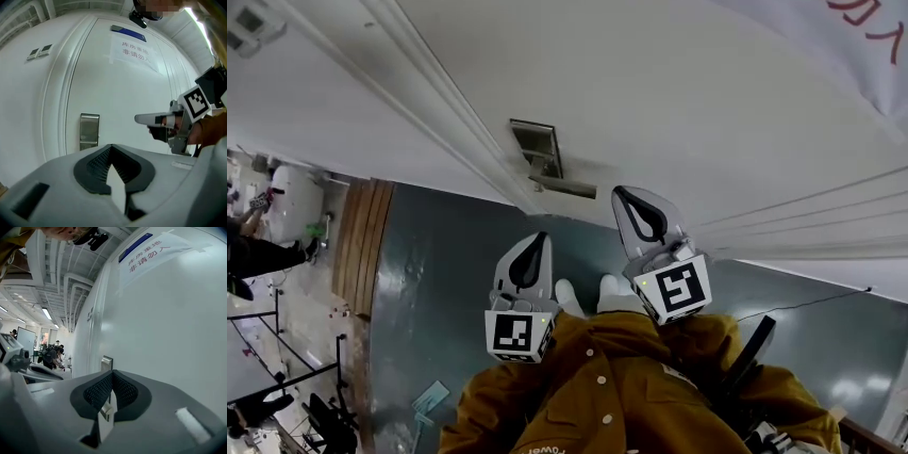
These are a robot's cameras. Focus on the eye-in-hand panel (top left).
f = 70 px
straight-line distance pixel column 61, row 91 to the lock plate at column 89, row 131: 18 cm
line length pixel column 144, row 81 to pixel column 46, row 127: 45 cm
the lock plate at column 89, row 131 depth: 22 cm
